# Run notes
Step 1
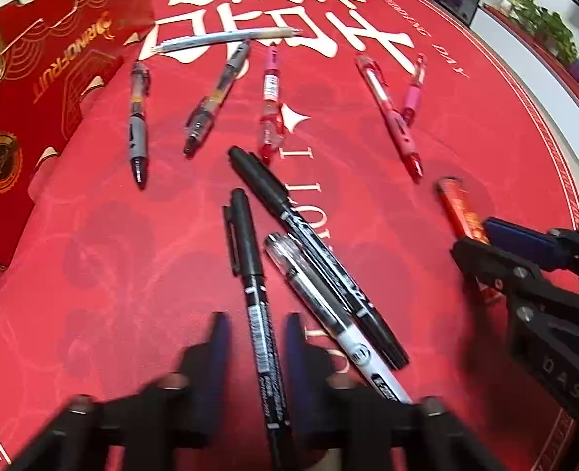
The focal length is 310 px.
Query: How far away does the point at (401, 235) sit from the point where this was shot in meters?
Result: Relative to the camera, the point at (401, 235) sits at a depth of 0.156 m.
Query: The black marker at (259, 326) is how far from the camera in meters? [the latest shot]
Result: The camera depth at the black marker at (259, 326) is 0.120 m.
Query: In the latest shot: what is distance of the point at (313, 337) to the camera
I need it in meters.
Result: The estimated depth of the point at (313, 337) from the camera is 0.127 m.
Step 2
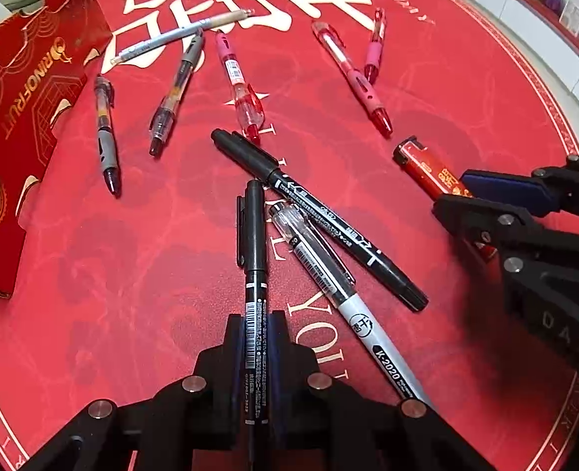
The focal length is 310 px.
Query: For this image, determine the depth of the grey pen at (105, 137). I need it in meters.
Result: The grey pen at (105, 137) appears at a camera distance of 0.161 m.
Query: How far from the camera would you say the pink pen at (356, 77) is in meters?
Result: Seen from the camera, the pink pen at (356, 77) lies at a depth of 0.176 m.
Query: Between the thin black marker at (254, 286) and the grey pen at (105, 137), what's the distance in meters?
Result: A string stretched from the thin black marker at (254, 286) to the grey pen at (105, 137) would measure 0.136 m.
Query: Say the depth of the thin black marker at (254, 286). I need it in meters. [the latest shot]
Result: Relative to the camera, the thin black marker at (254, 286) sits at a depth of 0.126 m.
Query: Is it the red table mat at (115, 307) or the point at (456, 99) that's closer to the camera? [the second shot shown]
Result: Between the point at (456, 99) and the red table mat at (115, 307), the nearer to the camera turns out to be the red table mat at (115, 307).
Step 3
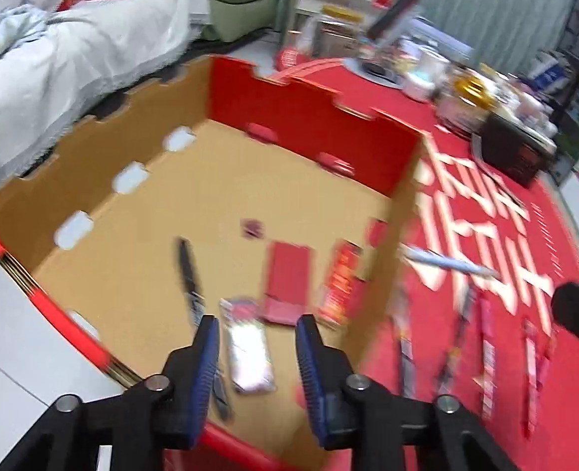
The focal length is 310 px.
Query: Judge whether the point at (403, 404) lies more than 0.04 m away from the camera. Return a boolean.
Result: true
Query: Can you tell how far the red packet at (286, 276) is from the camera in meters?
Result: The estimated depth of the red packet at (286, 276) from the camera is 0.227 m.
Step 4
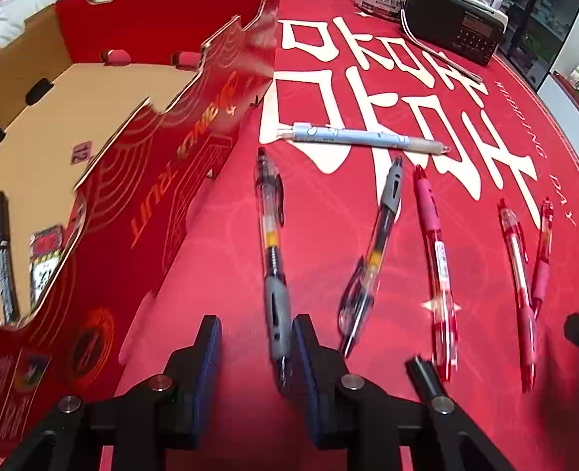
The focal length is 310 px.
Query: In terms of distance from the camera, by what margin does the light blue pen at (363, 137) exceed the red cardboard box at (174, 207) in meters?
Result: The front-to-back separation from the red cardboard box at (174, 207) back to the light blue pen at (363, 137) is 0.073 m.
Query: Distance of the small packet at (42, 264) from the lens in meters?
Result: Seen from the camera, the small packet at (42, 264) lies at a depth of 0.124 m.
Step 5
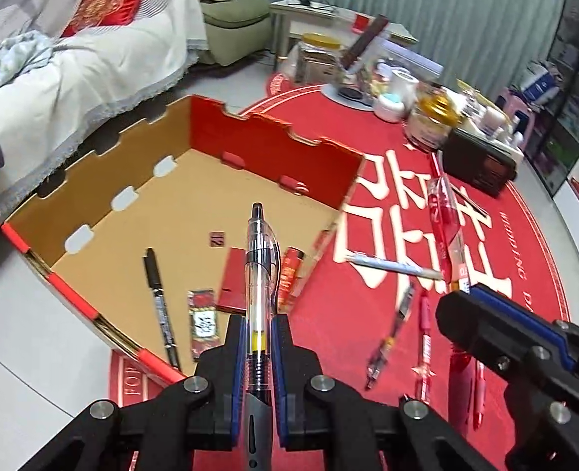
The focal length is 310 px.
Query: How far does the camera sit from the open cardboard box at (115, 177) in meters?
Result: The open cardboard box at (115, 177) appears at a camera distance of 0.305 m.
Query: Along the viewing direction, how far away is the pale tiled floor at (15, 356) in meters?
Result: The depth of the pale tiled floor at (15, 356) is 0.496 m.
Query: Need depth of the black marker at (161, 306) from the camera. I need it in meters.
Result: The estimated depth of the black marker at (161, 306) from the camera is 0.252 m.
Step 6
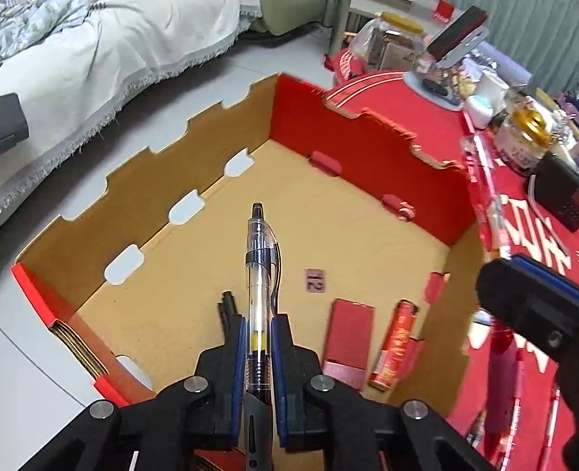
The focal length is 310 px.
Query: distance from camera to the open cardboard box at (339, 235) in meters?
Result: The camera sees the open cardboard box at (339, 235) at a depth of 0.282 m.
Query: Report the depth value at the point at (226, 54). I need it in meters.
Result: The distance from the camera to the point at (226, 54) is 1.419 m.
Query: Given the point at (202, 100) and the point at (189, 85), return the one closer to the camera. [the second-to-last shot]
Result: Weighing the point at (202, 100) against the point at (189, 85) for camera distance, the nearer is the point at (202, 100).
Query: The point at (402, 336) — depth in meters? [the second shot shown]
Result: The point at (402, 336) has a depth from the camera of 0.124 m.
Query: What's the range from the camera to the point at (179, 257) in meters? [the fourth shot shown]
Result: Relative to the camera, the point at (179, 257) sits at a depth of 0.153 m.
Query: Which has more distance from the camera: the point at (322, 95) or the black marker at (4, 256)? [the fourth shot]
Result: In terms of distance to the camera, between the black marker at (4, 256) and the point at (322, 95) the larger belongs to the point at (322, 95).
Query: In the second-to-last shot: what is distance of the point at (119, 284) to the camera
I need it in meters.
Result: The point at (119, 284) has a depth from the camera of 0.264 m.
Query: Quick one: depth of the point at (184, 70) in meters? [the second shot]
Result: The camera is separated from the point at (184, 70) by 0.188 m.
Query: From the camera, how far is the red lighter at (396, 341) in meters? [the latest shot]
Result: The distance from the camera to the red lighter at (396, 341) is 0.221 m.
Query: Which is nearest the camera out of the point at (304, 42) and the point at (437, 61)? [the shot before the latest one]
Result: Of the point at (304, 42) and the point at (437, 61), the one in front from the camera's view is the point at (304, 42).
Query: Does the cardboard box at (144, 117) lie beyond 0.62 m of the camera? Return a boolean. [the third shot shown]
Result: false
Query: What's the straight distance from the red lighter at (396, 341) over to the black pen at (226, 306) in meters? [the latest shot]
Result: Measured in 3D, the distance from the red lighter at (396, 341) to the black pen at (226, 306) is 0.135 m.
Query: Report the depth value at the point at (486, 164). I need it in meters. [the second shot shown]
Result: The point at (486, 164) lies at roughly 0.162 m from the camera.
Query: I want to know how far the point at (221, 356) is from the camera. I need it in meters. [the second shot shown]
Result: The point at (221, 356) is at a depth of 0.091 m.
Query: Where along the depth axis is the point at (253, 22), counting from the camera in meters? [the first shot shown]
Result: The distance between the camera and the point at (253, 22) comes out to 0.260 m.
